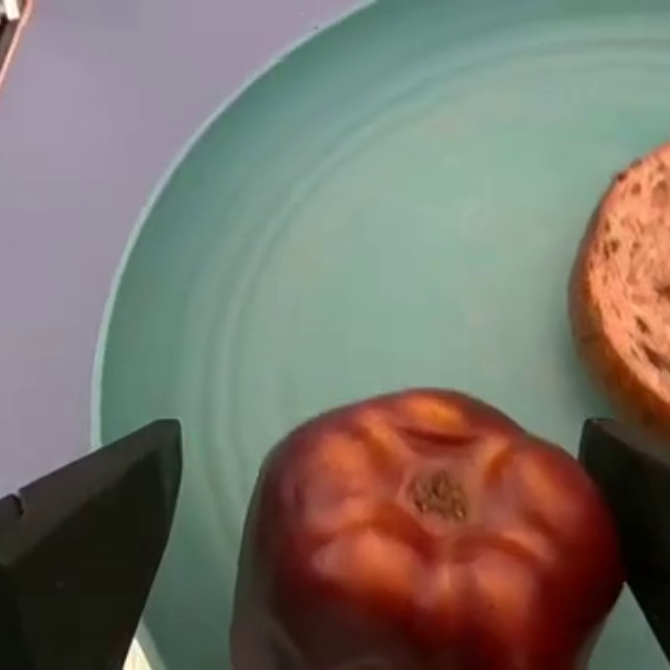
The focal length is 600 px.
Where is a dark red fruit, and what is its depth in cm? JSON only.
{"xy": [421, 531], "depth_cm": 7.0}
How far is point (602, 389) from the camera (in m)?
0.131
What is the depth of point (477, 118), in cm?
18.8
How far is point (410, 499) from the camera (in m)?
0.073
